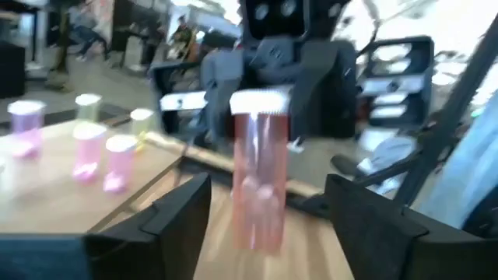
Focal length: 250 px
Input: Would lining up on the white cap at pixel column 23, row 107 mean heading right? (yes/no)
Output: no
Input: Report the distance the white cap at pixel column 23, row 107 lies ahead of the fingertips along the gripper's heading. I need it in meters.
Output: 0.181 m
